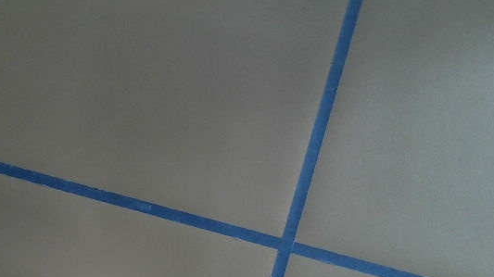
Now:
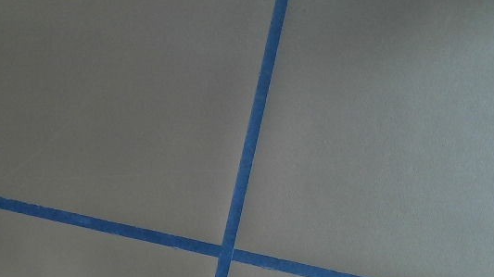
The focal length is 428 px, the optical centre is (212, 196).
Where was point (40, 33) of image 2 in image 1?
[102, 9]
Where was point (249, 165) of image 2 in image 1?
[315, 159]
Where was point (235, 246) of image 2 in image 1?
[296, 240]
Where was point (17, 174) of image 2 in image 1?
[78, 157]
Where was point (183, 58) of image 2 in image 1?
[251, 43]
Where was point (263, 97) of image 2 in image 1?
[333, 89]
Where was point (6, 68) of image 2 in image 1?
[66, 45]
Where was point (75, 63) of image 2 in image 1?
[139, 43]
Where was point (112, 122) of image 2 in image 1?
[176, 108]
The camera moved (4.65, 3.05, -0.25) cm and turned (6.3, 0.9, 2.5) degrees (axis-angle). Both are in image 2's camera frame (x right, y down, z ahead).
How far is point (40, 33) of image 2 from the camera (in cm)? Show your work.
Same point in image 1: (102, 9)
Lens distortion: small
Without the rotation = (102, 9) rotated by (-6.3, -0.9, -2.5) degrees = (93, 67)
Parallax in x = 93 - 40 = 53 px
Pixels from centre = 93 - 212 = -119 px
Depth = (focal length * move right - pixels from centre * move ahead) / parallax = (428 * 4.65 - (-119) * (-0.25)) / 53 = (1990.2 - 29.75) / 53 = 1960.45 / 53 = 37.0 cm
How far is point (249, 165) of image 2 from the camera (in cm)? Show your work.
Same point in image 1: (315, 159)
Lens distortion: small
Without the rotation = (315, 159) rotated by (-6.3, -0.9, -2.5) degrees = (307, 202)
Parallax in x = 307 - 249 = 58 px
Pixels from centre = 307 - 212 = 95 px
Depth = (focal length * move right - pixels from centre * move ahead) / parallax = (428 * 4.65 - 95 * (-0.25)) / 58 = (1990.2 - (-23.75)) / 58 = 2013.95 / 58 = 34.7 cm
